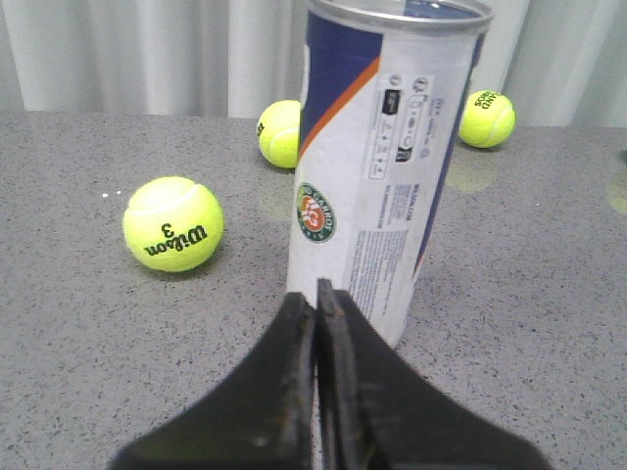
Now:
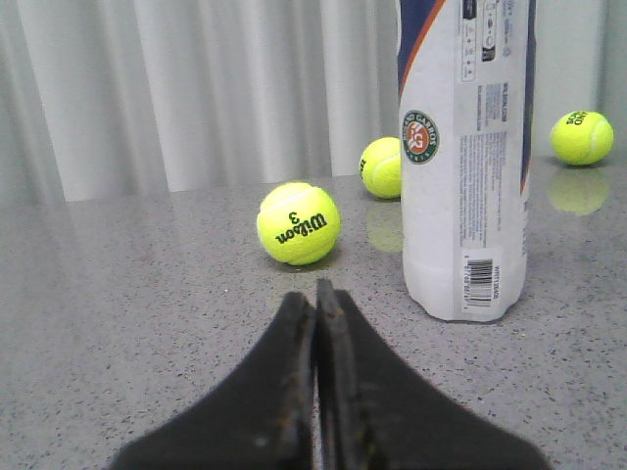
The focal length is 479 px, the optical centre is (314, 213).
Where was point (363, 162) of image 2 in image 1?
[262, 126]
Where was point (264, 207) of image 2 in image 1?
[133, 207]
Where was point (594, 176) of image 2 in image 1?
[487, 165]
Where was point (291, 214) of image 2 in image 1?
[164, 226]
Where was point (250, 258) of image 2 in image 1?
[115, 248]
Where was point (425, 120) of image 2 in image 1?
[323, 203]
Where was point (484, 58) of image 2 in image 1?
[398, 158]
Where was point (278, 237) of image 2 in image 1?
[147, 249]
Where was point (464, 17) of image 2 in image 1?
[383, 111]
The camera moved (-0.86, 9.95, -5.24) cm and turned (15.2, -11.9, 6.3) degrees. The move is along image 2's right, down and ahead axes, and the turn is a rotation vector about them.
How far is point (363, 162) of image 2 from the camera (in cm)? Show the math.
In image 1: (262, 126)
Lens distortion: small
With the camera's turn undone = (262, 126) rotated by (-15.2, 11.9, -6.3) degrees = (360, 255)
Disparity in y = 255 − 162 = 93 px
Pixels from centre = 255 − 213 = 42 px
Depth = (focal length × move down − pixels from centre × move ahead) ÷ disparity = (479 × 9.95 − 42 × (-5.24)) ÷ 93 = (4766.05 − (-220.08)) ÷ 93 = 4986.13 ÷ 93 = 53.6 cm
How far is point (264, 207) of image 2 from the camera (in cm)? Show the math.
In image 1: (133, 207)
Lens distortion: small
With the camera's turn undone = (133, 207) rotated by (-15.2, 11.9, -6.3) degrees = (243, 348)
Disparity in y = 348 − 207 = 141 px
Pixels from centre = 348 − 213 = 135 px
Depth = (focal length × move down − pixels from centre × move ahead) ÷ disparity = (479 × 9.95 − 135 × (-5.24)) ÷ 141 = (4766.05 − (-707.4)) ÷ 141 = 5473.45 ÷ 141 = 38.8 cm
